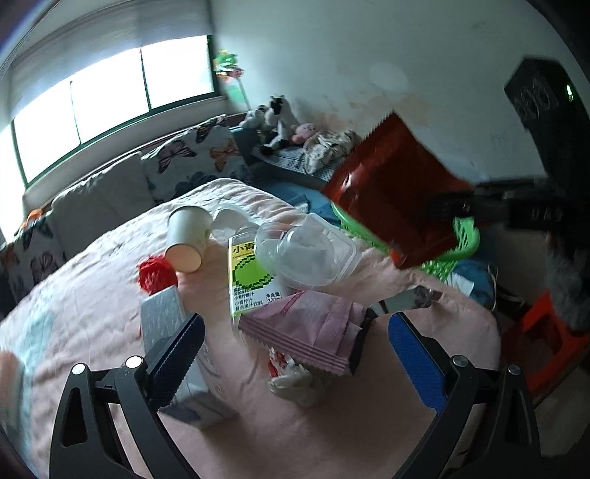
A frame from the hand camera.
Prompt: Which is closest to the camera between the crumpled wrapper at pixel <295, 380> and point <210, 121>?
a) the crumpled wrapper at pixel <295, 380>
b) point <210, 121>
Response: a

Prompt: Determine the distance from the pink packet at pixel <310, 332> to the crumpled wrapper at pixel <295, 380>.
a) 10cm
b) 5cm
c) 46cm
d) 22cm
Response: b

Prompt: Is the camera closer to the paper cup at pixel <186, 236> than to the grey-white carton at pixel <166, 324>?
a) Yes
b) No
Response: b

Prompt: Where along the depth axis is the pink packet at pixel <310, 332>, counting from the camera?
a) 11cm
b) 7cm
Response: a

